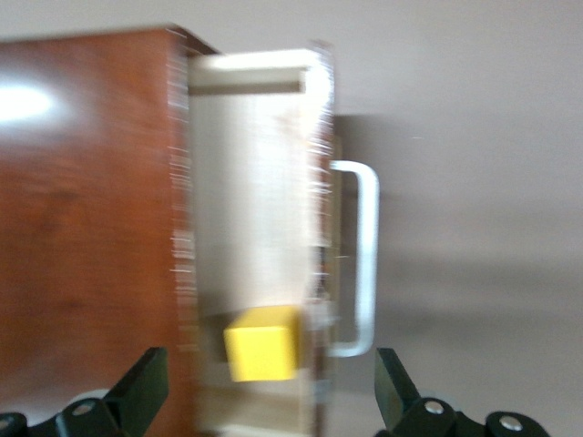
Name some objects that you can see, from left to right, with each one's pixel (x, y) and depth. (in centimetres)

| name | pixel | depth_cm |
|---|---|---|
| brown wooden cabinet | [157, 188] | 25.3 |
| yellow block | [262, 343] | 29.7 |

